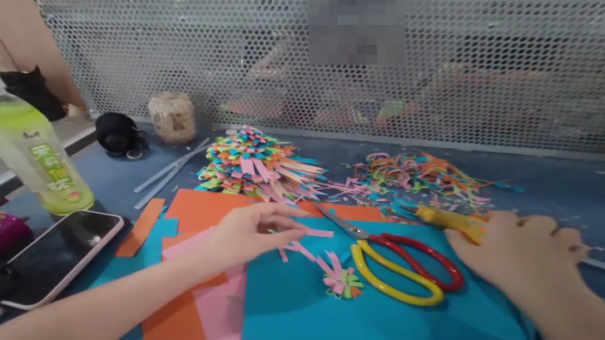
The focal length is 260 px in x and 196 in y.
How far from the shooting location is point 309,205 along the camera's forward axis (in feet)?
1.296

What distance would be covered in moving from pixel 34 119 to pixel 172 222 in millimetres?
208

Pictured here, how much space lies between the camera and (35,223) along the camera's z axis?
258mm

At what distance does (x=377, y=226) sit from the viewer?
14.85 inches

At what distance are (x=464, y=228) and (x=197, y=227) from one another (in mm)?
340

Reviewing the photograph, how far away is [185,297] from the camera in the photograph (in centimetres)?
21.3

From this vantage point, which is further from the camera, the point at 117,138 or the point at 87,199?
the point at 117,138

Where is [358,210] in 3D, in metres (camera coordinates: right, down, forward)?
(0.077, 0.081, 0.407)

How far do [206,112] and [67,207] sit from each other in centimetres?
44.0

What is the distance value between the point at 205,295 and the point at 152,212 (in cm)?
17.3

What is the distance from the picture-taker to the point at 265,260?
0.279 metres

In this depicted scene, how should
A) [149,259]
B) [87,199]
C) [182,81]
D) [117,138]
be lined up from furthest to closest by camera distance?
[182,81] > [117,138] > [87,199] > [149,259]

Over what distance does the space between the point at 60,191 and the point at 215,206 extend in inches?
7.90

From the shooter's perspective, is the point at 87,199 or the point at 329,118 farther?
the point at 329,118

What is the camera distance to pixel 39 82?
6.651 ft

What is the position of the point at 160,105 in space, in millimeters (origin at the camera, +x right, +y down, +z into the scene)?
(-255, -159, 460)

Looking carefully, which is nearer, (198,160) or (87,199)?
(87,199)

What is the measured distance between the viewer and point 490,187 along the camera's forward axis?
545 mm

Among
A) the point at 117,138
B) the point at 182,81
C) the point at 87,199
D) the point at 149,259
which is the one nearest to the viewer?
the point at 149,259

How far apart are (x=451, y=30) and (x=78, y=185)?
959 mm

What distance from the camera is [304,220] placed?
357 mm

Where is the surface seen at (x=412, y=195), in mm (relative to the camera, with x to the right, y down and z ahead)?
(167, 59, 477)

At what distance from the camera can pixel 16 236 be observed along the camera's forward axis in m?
0.219
